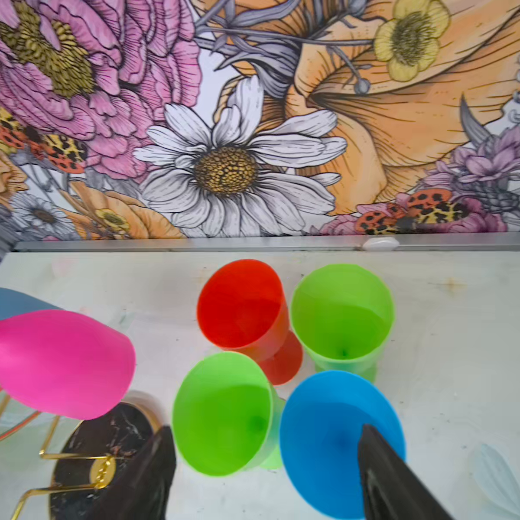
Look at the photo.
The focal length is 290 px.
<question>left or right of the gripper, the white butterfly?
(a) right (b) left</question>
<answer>a</answer>
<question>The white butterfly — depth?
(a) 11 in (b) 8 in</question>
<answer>a</answer>
